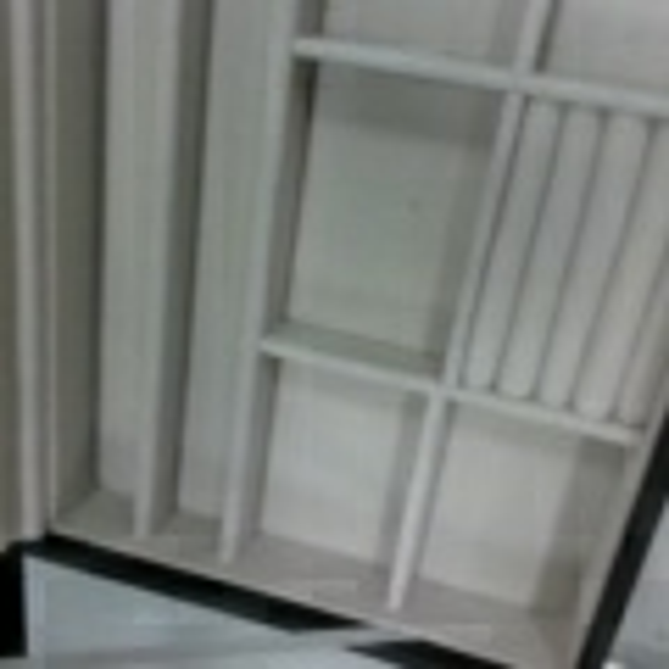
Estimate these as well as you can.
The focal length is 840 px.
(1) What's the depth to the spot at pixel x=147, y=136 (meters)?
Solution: Approximately 0.232 meters
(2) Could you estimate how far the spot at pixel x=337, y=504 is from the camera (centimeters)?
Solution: Approximately 26.9 centimeters
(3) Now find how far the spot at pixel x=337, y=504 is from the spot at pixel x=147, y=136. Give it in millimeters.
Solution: Approximately 124 millimeters
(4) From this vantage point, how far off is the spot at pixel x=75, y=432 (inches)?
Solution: Approximately 10.2 inches
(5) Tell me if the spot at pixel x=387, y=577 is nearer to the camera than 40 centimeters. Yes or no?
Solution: Yes
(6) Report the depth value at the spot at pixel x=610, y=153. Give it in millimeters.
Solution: Approximately 197 millimeters
